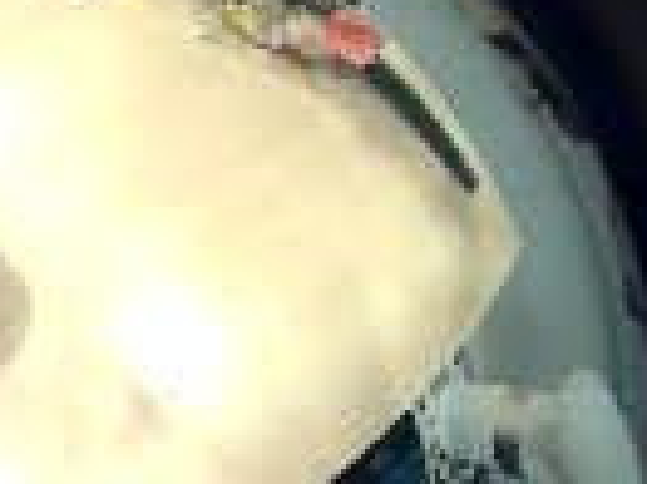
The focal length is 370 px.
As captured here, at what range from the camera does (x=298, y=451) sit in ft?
1.223

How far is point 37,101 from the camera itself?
0.338 m

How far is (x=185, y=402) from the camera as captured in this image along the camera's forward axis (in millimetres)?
316

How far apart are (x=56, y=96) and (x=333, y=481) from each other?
525 millimetres

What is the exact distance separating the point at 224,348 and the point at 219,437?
0.083 meters

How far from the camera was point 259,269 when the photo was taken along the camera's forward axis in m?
0.399

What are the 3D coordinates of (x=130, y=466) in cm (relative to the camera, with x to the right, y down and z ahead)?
(-14.6, 19.2, 26.9)

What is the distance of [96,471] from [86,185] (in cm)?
27.5

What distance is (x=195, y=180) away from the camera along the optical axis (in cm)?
39.3

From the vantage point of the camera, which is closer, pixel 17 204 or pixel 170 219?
pixel 17 204

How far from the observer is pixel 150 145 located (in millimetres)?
381

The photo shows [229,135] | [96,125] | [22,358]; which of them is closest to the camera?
[22,358]

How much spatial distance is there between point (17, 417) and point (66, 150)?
0.882 feet

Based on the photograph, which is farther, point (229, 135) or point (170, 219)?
point (229, 135)

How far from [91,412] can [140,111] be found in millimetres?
313

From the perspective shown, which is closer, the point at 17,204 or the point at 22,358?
the point at 22,358

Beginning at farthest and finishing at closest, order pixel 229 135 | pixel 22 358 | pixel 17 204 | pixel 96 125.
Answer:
pixel 229 135 → pixel 96 125 → pixel 17 204 → pixel 22 358

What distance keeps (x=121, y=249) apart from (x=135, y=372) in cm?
11.6

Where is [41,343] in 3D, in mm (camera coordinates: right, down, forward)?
(-224, 73, 256)

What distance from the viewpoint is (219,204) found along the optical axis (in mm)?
398

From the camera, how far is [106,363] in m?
0.284

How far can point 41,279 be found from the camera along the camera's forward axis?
0.903ft

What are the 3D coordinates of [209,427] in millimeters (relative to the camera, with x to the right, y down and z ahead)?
(-89, 163, 323)
